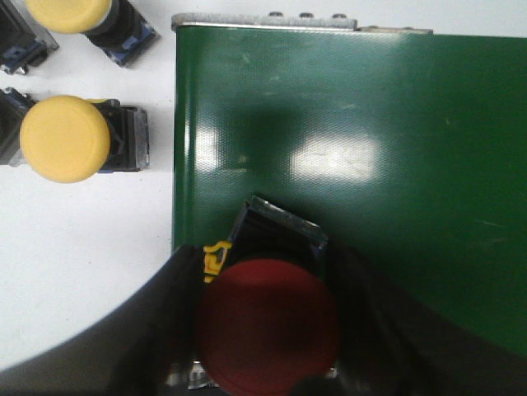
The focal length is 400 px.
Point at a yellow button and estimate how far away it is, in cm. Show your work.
Position in the image: (64, 132)
Endpoints: (20, 139), (109, 139)
Size in pixels = 109 − 20 = 89 px
Physical size ≈ 3.8 cm
Depth = focal length × physical size / size in pixels = 400 × 3.8 / 89 = 17.1 cm
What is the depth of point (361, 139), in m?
0.175
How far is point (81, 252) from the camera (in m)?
0.254
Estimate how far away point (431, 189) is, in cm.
17.6
